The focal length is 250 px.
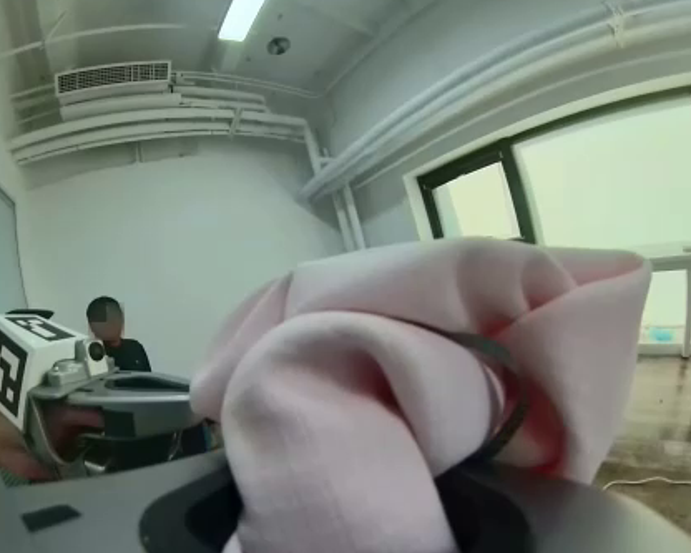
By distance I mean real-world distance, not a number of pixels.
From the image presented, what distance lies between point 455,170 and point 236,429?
2.756 meters

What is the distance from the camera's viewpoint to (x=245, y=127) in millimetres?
2311

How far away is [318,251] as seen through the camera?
306.3cm

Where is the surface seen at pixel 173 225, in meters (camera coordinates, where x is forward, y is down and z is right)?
(2.097, -0.537, -1.604)

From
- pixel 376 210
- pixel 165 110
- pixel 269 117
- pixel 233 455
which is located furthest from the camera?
pixel 376 210

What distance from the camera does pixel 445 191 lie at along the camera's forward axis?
2.506 meters

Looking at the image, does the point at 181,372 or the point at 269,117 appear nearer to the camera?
the point at 181,372

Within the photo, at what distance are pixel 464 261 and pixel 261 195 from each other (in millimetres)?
2952

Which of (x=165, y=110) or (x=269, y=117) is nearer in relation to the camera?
(x=165, y=110)

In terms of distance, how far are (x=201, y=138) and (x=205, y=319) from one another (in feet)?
6.396

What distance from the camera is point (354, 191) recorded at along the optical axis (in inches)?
119.11

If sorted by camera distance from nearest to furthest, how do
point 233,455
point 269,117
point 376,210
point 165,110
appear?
point 233,455, point 165,110, point 269,117, point 376,210

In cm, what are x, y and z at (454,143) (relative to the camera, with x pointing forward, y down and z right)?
(202.6, -116.1, 93.1)

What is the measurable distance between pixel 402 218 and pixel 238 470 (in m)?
2.686

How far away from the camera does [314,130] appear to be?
113.81 inches

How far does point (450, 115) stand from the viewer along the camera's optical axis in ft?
6.063

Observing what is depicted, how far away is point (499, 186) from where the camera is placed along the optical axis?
2.108 meters

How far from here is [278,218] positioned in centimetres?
279.5

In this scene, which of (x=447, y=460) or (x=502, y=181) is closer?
(x=447, y=460)

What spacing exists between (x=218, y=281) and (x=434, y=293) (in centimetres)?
252.2

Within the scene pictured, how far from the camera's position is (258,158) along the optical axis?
2.757 m

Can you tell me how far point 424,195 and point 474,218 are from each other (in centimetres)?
56.8

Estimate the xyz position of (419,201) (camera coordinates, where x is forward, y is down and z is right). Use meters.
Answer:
(2.572, -0.781, 0.760)
